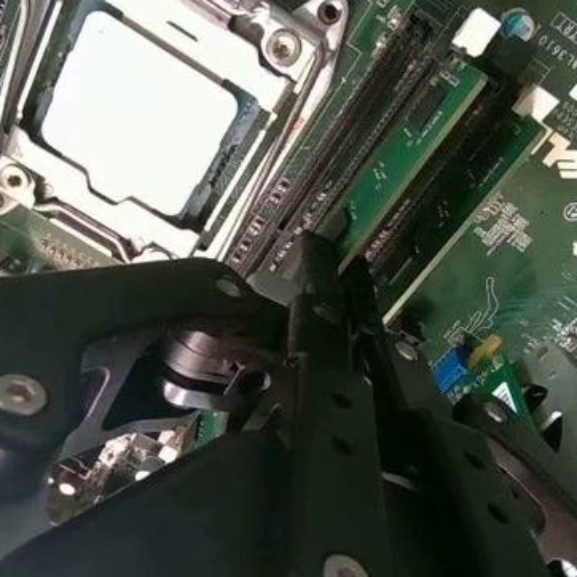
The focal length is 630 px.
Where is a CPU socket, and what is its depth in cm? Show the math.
Position in the image: (158, 93)
Endpoints: (10, 48), (290, 147)
Size in pixels = sqrt((290 - 10)**2 + (147 - 48)**2) = 297 px
True size ~ 7.7 cm
Distance from the camera = focal length * true size / size in pixels = 630 * 7.7 / 297 = 16.3 cm
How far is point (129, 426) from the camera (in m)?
0.10
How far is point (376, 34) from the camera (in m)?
0.15
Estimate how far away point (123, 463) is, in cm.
23.0
